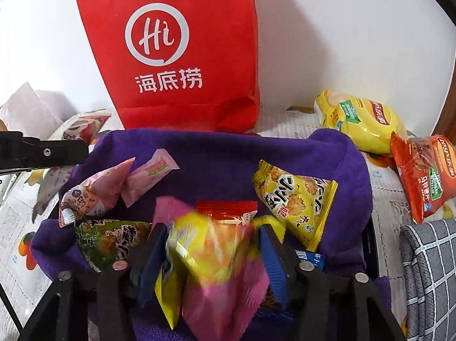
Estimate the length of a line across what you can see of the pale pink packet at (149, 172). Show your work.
True size ≈ 7.0 cm
Edges: (120, 195), (171, 156)
Apparent size = sqrt((171 - 120)^2 + (195 - 156)^2) = 64 px
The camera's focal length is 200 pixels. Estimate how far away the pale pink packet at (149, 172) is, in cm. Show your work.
Distance from the camera = focal length * true size / apparent size = 200 * 7.0 / 64 = 21.9 cm
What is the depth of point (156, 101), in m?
0.256
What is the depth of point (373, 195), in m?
0.180
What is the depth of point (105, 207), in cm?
16.8
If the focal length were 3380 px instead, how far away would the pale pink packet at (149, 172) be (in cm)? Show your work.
Distance from the camera = focal length * true size / apparent size = 3380 * 7.0 / 64 = 369.7 cm
